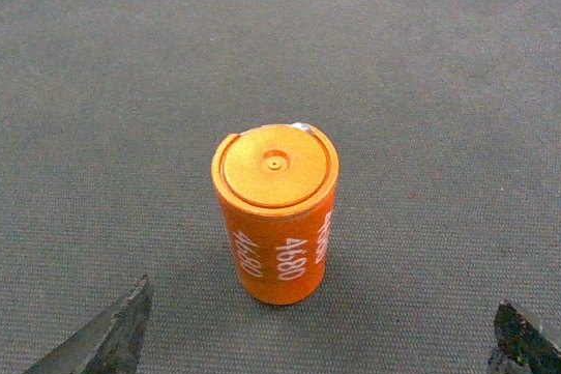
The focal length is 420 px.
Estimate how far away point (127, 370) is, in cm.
8.8
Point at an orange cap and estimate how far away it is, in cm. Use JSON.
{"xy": [275, 213], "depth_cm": 14.1}
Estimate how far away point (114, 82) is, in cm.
32.0
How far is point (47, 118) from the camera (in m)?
0.296
